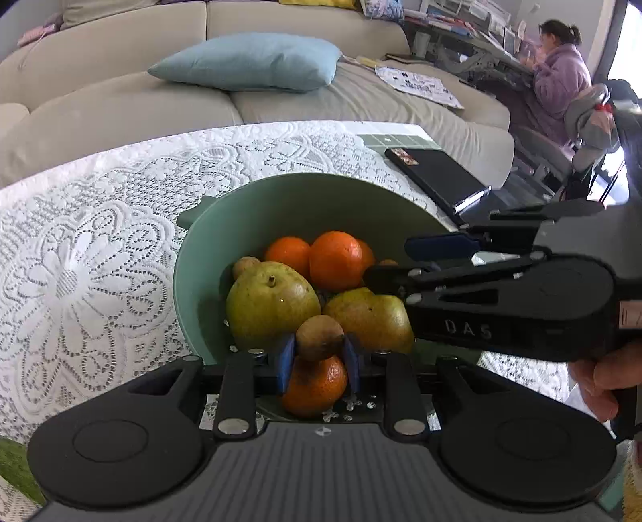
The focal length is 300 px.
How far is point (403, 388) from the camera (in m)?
0.079
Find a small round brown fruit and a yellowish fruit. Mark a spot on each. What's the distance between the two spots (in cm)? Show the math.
Small round brown fruit: at (319, 336), depth ≈ 15.0 cm
Yellowish fruit: at (271, 300), depth ≈ 16.8 cm
Gap across the image ≈ 3.2 cm
Depth gap = 16.8 - 15.0 = 1.8 cm
Total distance = √(gap across the image² + depth gap²) = √(3.2² + 1.8²) = 3.7 cm
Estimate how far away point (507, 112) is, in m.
0.905
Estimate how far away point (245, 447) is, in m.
0.052
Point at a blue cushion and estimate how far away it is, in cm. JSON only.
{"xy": [241, 60], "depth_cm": 53.7}
